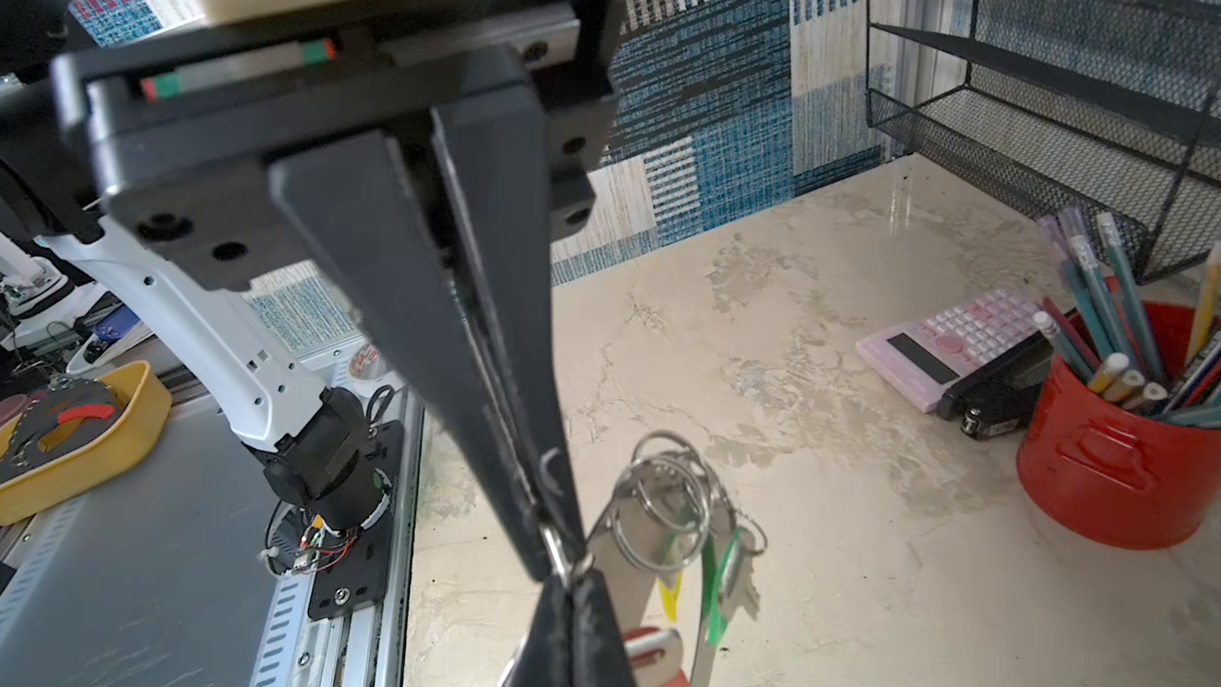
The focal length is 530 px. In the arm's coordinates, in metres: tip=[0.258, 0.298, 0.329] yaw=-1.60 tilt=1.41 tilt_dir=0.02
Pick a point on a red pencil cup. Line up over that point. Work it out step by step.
Red pencil cup: pixel (1128, 477)
Spot straight below the gripper: below the image
Gap right in the image: about 0.270 m
Gap up in the image: about 0.142 m
Image right, in the arm's axes = (cos(yaw), sin(yaw)) = (cos(-1.60), sin(-1.60)) = (-0.029, -1.000)
Image up, in the arm's axes = (-sin(yaw), cos(yaw)) = (1.000, -0.029)
Move = gap right * image right + gap up * image up = 0.270 * (-0.029, -1.000) + 0.142 * (1.000, -0.029) = (0.134, -0.274) m
Target = tip + move = (0.258, 0.298) + (0.134, -0.274) = (0.392, 0.024) m
Length of the move = sqrt(0.134^2 + (-0.274)^2) = 0.305 m
Lined up before the move (within 0.02 m)? 0.305 >= 0.02, so no
